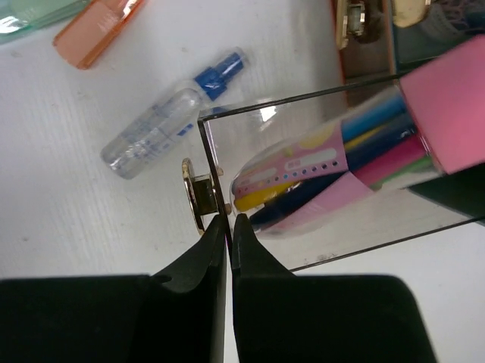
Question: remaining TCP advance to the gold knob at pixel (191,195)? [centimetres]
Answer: 1.6

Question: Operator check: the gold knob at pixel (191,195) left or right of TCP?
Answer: left

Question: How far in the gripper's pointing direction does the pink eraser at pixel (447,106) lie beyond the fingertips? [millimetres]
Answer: 9

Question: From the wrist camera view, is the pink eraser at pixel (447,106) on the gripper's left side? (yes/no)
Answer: No.

